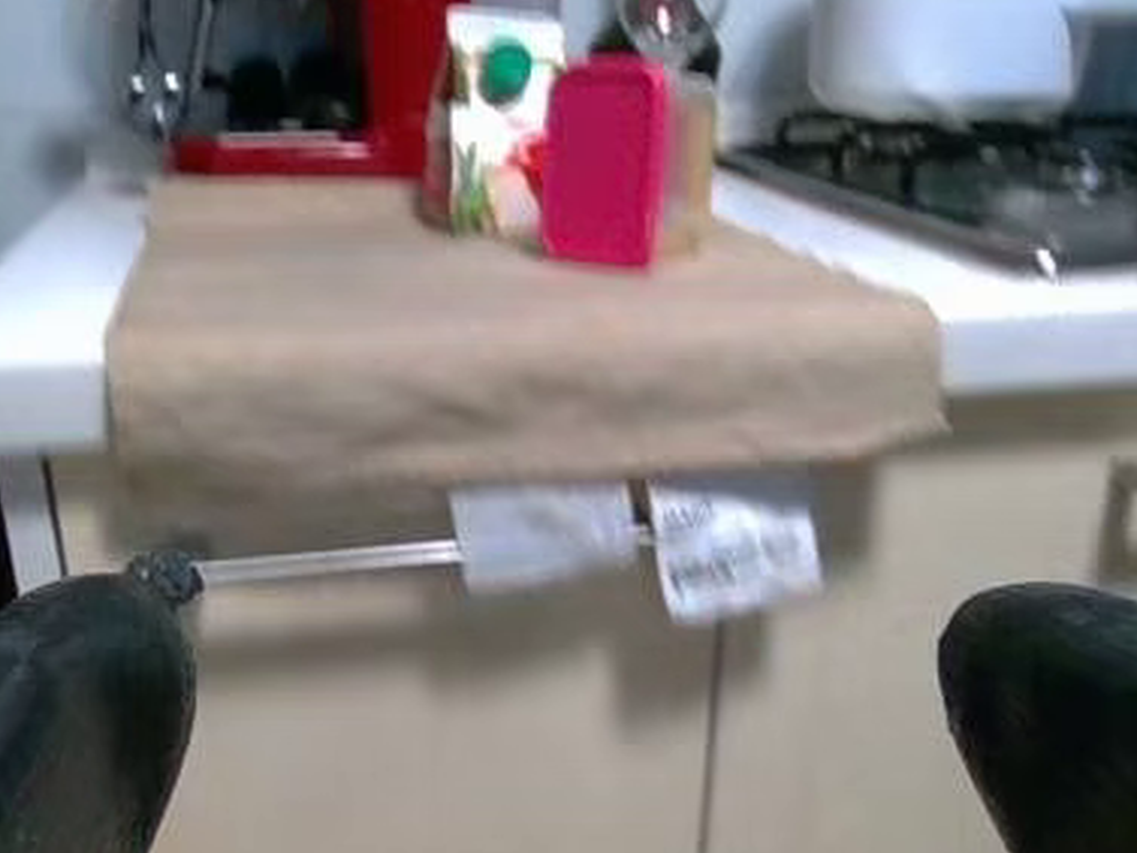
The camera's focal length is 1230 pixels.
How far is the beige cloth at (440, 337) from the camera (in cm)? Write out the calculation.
True size ≈ 32.7 cm
Edge pixels: (110, 337), (936, 337)
Apparent size = 936 - 110 = 826 px
Distance = focal length · true size / apparent size = 1230 · 32.7 / 826 = 48.7 cm
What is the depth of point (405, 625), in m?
0.534
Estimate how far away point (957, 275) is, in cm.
57.7
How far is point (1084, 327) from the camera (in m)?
0.518
